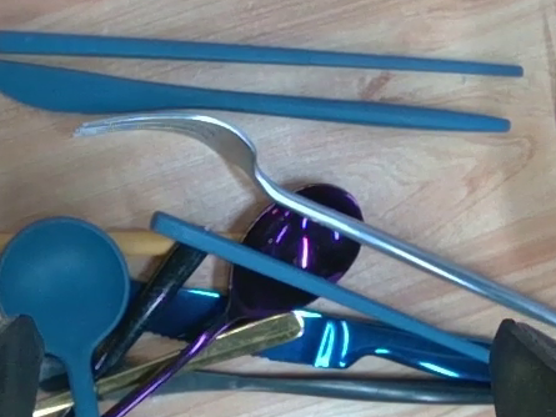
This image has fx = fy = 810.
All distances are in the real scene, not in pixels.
> Checking: how far is pixel (x=350, y=80) from pixel (x=34, y=130)?
Straight line: 11.0 centimeters.
> dist pixel (x=0, y=227) to pixel (x=46, y=90)?
That's roughly 4.7 centimeters.
> whether pixel (x=73, y=323) is farther from the viewer than pixel (x=534, y=280)
no
> Give me the depth of pixel (x=46, y=90).
Roughly 25.9 centimeters.
> What distance separates pixel (x=171, y=93) from pixel (x=534, y=280)?
roughly 16.1 centimeters
> Find out if pixel (x=34, y=130) is farther than 57 centimeters from the camera
no
> depth of pixel (x=0, y=227)
The camera is 26.2 centimeters from pixel (x=0, y=227).
> From this vantage point, how far off is pixel (x=350, y=80)?
That's 29.1 centimeters.
